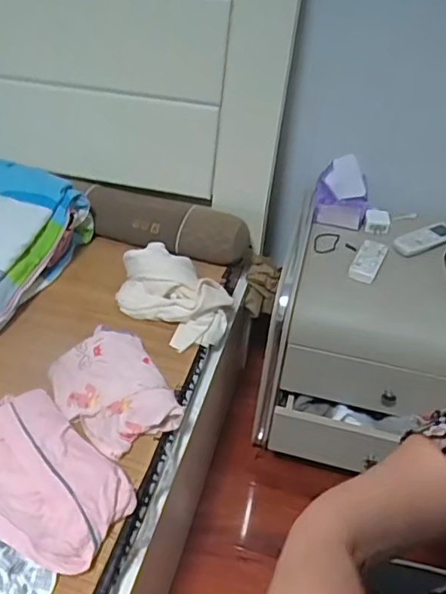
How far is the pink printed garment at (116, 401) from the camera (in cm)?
90.1
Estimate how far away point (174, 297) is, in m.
1.01
